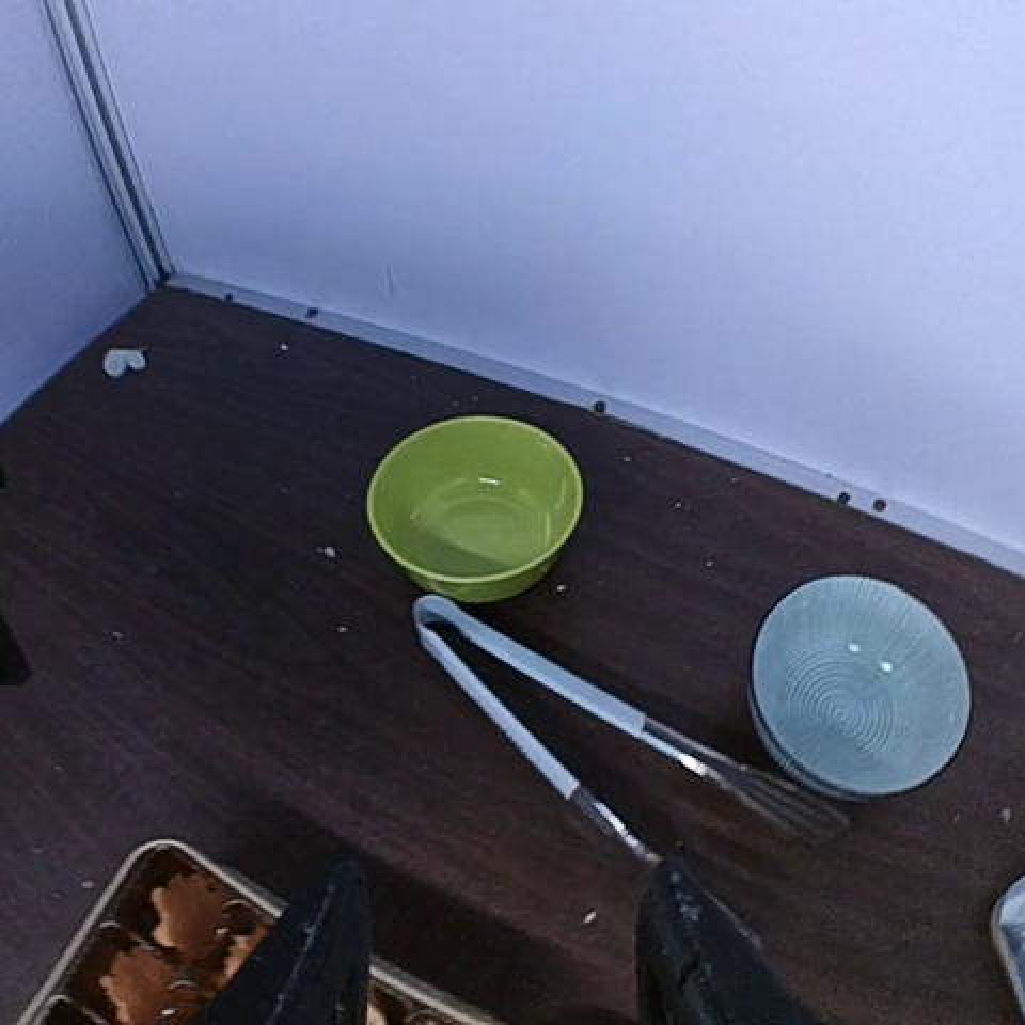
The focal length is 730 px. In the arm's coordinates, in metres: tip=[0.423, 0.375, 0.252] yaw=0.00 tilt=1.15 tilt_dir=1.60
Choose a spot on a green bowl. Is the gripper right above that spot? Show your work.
Green bowl: at (475, 500)
Spot straight below the gripper: (540, 994)
Gap right in the image ≈ -0.026 m
Gap up in the image ≈ 0.260 m
Image right, in the arm's axes = (cos(yaw), sin(yaw)) = (cos(0.00), sin(0.00)) = (1.000, 0.000)
Image up, in the arm's axes = (-sin(yaw), cos(yaw)) = (0.000, 1.000)
Move = gap right · image right + gap up · image up = -0.026 · (1.000, 0.000) + 0.260 · (0.000, 1.000) = (-0.026, 0.260) m
Target = tip + move = (0.423, 0.375) + (-0.026, 0.260) = (0.397, 0.635) m
Distance to move = √((-0.026)² + 0.260²) = 0.261 m
Lined up (within 0.02 m)? 0.261 ≥ 0.02, so no
